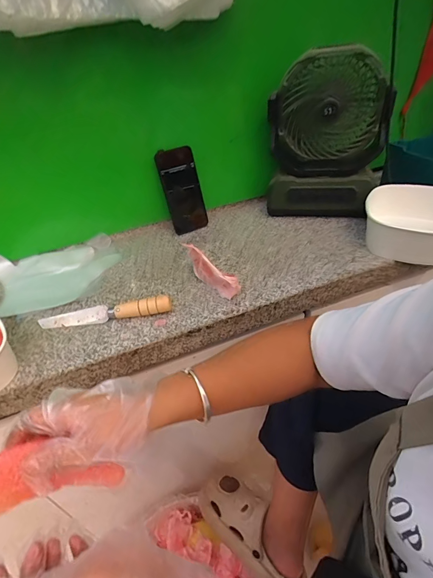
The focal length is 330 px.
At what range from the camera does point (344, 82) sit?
58.7 centimetres

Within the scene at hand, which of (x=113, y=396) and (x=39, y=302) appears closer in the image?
(x=113, y=396)

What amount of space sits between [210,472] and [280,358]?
56.1cm

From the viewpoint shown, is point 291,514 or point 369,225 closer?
point 369,225

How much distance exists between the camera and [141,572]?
22.7 centimetres

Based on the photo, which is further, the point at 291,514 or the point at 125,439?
the point at 291,514

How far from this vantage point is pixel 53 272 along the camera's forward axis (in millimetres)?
610

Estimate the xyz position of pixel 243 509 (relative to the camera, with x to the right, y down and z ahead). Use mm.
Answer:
(50, 419, 619)

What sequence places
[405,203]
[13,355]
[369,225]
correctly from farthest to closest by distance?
[405,203] → [369,225] → [13,355]

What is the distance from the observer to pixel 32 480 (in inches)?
10.26

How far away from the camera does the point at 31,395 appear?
0.441m

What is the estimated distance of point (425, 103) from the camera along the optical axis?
0.747 m

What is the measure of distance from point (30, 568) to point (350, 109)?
2.498ft

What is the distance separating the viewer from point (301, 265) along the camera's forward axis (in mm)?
562

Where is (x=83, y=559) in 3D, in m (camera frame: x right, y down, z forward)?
(-0.098, 0.199, 0.240)

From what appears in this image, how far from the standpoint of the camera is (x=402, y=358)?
0.281m

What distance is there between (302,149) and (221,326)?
37.2 cm

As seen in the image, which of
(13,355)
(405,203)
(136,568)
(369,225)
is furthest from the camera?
(405,203)

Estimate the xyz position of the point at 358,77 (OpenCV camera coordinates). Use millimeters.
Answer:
(256, -381, 586)

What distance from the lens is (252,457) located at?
80.1cm

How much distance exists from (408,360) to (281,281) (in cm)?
27.5

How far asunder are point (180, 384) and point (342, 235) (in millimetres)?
458

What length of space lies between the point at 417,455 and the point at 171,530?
2.147 feet
